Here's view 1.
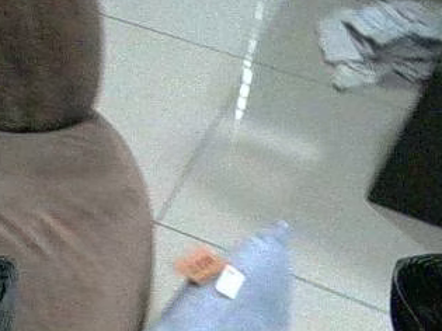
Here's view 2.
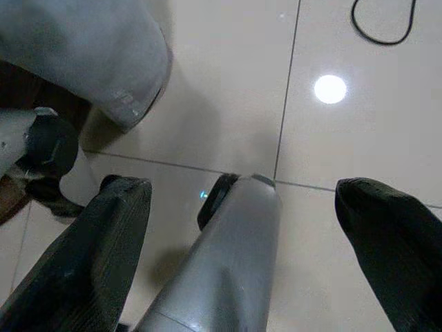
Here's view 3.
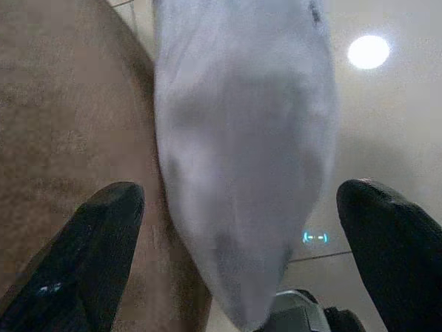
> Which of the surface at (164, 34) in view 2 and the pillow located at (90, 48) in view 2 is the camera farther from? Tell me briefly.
Probably the surface at (164, 34) in view 2.
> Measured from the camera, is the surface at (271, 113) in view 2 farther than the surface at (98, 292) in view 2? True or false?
True.
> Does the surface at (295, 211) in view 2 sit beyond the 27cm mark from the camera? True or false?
True.
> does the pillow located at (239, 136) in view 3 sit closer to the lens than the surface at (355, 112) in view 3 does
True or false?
True.
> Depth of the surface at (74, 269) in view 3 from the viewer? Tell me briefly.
Around 6cm.
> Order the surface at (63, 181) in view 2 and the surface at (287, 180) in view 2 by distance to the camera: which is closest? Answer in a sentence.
I'd say the surface at (63, 181) in view 2.
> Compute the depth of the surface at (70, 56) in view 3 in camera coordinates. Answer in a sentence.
It's about 19cm away.
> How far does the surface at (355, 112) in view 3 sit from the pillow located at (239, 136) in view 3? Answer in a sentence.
That's roughly 42cm.
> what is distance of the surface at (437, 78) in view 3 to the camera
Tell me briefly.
Maybe 47cm.
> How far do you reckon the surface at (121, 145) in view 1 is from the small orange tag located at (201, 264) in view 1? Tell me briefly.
Around 20cm.
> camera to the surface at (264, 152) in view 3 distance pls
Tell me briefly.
About 13cm from the camera.
